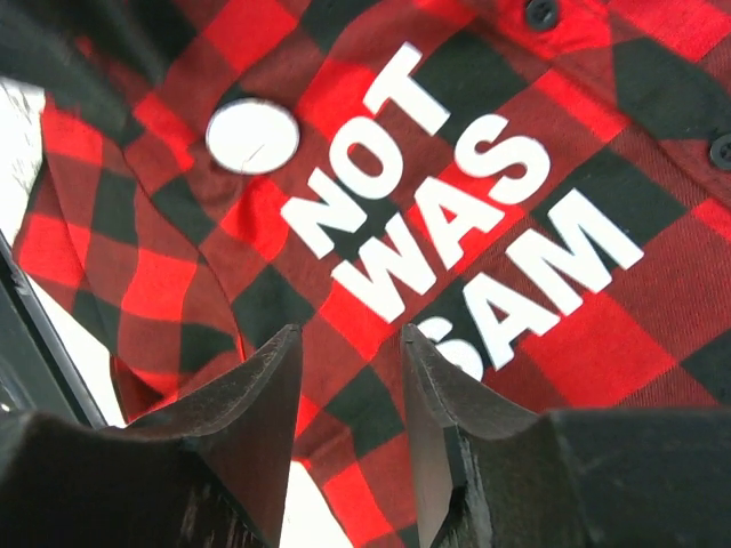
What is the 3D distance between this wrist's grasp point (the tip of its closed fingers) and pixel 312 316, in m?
0.09

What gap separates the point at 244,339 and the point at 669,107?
208 mm

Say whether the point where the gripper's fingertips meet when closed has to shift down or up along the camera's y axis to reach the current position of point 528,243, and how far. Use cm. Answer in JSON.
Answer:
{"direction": "up", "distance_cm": 3.3}

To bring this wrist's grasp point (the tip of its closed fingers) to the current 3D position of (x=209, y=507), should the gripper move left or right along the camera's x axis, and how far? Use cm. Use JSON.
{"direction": "left", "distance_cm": 1.6}

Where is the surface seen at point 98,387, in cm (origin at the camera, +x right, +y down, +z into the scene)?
(-20.3, 8.4, 33.4)

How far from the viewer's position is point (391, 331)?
0.21 meters

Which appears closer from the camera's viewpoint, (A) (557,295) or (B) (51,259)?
(A) (557,295)

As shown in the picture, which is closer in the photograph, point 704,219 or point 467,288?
point 704,219

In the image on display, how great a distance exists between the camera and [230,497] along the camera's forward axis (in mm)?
71

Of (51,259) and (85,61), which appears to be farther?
(51,259)

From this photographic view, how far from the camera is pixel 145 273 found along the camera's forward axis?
0.25m

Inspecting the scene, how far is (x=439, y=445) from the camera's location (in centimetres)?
6.7

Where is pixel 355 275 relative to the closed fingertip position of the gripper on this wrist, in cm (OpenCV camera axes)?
(0.0, -2.0, 6.5)

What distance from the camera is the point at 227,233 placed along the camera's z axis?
0.23m

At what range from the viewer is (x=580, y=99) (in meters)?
0.16

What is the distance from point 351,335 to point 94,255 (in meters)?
0.16

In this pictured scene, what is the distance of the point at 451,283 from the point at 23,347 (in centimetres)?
36.9

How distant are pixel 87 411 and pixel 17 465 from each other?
0.39m

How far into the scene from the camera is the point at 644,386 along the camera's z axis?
0.16 m

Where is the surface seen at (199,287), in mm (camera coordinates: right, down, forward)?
(-91, 6, 241)

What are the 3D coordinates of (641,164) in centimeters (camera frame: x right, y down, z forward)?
(9.6, -3.9, 15.7)

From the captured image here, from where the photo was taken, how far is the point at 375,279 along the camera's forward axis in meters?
0.21

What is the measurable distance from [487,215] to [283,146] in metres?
0.10

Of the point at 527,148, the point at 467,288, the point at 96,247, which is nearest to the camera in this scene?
the point at 527,148

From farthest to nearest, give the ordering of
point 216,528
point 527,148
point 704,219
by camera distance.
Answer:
point 527,148 > point 704,219 > point 216,528

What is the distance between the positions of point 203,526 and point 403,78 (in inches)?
6.86

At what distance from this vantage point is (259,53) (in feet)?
0.68
